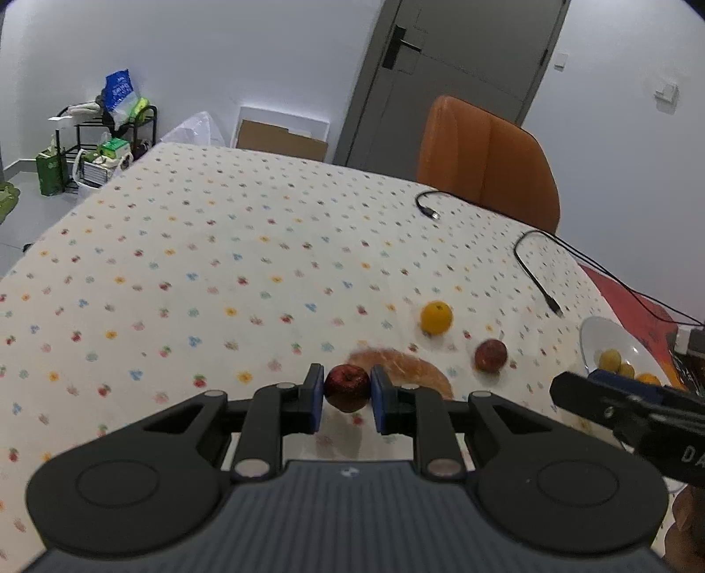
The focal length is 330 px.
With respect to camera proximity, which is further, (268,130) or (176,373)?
(268,130)

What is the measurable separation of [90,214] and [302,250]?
21.0cm

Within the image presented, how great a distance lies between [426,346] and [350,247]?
116 mm

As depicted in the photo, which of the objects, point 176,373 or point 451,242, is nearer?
point 176,373

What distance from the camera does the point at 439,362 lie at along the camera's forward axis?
0.738 ft

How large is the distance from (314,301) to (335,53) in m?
1.503

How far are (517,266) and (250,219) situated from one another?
322mm

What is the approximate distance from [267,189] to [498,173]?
0.550 meters

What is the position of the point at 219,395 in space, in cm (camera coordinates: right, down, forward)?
(-4.1, 3.2, 9.4)

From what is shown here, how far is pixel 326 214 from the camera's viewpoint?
0.332 meters

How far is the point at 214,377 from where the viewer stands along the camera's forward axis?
167 mm

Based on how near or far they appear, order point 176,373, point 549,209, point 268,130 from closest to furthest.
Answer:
1. point 176,373
2. point 549,209
3. point 268,130

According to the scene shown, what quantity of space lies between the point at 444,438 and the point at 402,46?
166.0 cm

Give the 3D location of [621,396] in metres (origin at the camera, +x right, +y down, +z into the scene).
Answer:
(0.120, 0.045, 0.102)

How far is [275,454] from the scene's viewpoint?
65 millimetres

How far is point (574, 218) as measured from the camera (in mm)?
1057

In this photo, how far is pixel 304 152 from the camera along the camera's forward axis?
1.489m

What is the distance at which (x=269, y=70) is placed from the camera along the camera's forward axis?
4.143 feet

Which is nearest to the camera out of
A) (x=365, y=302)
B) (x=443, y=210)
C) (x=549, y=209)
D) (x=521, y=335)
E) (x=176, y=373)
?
(x=176, y=373)

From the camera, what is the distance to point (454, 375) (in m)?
0.218

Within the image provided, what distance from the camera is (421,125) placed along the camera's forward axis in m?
1.467

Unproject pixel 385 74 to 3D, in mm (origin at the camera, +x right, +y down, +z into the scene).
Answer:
(173, -1048, 1296)

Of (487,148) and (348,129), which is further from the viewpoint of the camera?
(348,129)
